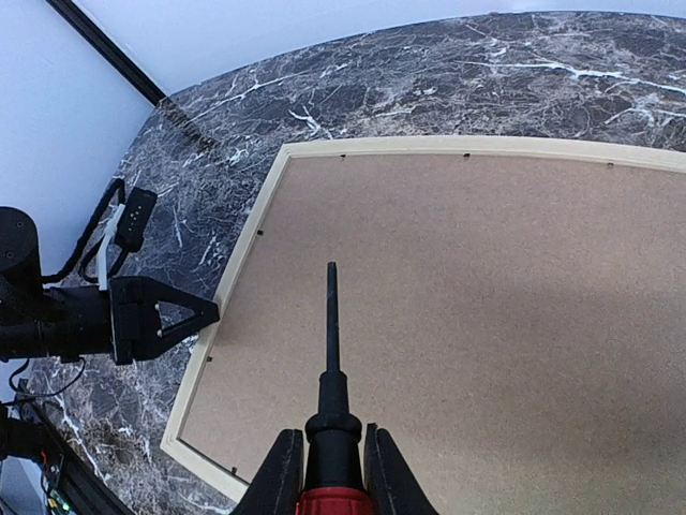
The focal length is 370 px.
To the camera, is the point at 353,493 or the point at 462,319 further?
the point at 462,319

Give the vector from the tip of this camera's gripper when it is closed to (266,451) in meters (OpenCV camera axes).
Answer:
(-0.053, 0.098, 0.163)

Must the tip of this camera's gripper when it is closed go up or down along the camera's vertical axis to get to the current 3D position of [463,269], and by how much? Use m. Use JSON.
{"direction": "up", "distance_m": 0.044}

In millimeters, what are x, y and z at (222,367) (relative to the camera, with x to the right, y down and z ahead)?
(-100, 98, 312)

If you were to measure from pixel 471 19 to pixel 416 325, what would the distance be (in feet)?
1.397

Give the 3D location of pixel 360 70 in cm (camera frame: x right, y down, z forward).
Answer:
(3.6, -25.0, 44.5)

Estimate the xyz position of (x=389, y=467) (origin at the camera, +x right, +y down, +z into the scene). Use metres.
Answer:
(0.012, 0.043, 0.067)

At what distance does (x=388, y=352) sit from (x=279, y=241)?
6.16 inches

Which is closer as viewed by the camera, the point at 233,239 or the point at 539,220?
the point at 539,220

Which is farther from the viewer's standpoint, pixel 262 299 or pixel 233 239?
pixel 233 239

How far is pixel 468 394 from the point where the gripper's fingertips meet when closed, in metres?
0.149

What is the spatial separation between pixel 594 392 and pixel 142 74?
97.7 cm

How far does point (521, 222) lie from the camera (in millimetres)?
245

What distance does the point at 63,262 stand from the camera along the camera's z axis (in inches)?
24.18

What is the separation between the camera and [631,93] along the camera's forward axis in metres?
0.259

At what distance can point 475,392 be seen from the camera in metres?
0.209

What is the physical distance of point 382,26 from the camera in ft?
1.646

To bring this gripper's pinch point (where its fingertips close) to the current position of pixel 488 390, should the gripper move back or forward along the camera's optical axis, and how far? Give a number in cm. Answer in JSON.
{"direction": "forward", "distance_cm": 11.3}

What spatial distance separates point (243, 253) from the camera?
36.3cm

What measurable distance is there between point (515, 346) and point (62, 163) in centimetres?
82.3

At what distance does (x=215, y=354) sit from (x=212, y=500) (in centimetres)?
13.8

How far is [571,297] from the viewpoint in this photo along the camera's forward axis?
0.675 feet

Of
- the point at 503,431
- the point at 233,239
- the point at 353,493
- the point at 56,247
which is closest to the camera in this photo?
the point at 353,493

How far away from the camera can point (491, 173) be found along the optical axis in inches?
10.87

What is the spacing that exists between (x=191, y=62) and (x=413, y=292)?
2.303 feet

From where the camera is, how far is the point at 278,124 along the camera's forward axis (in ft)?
1.525

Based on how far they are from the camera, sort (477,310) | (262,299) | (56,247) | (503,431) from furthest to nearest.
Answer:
(56,247) → (262,299) → (477,310) → (503,431)
